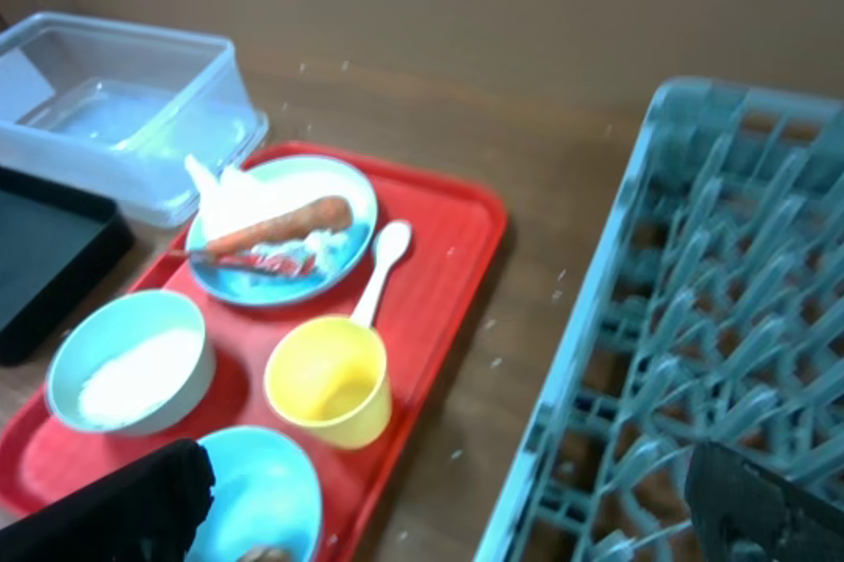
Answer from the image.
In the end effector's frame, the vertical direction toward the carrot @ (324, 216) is down.
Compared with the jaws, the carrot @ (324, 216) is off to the left.
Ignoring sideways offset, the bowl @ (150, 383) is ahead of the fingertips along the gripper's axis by 10 inches.
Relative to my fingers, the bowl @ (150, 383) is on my left.
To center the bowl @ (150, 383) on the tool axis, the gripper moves 10 inches to the left and 7 inches down.
